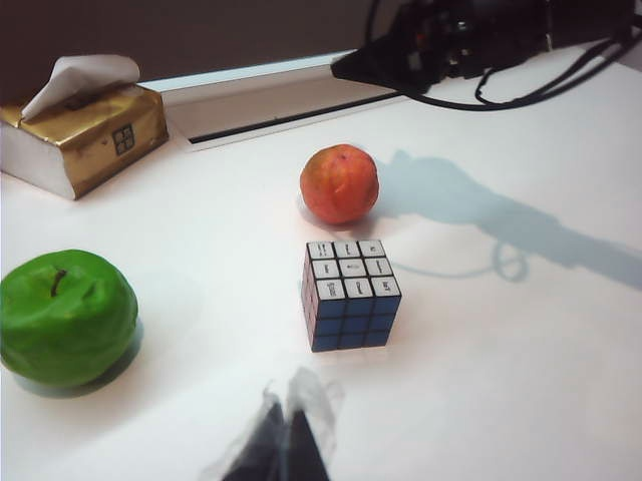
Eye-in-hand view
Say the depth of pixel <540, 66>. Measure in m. 0.844 meters
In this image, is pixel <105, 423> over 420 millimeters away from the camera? No
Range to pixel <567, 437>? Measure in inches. 11.9 inches
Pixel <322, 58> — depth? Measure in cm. 72.4 centimeters
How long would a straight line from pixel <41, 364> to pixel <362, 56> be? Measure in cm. 28.9 centimeters
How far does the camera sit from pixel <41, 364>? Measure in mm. 252 millimeters
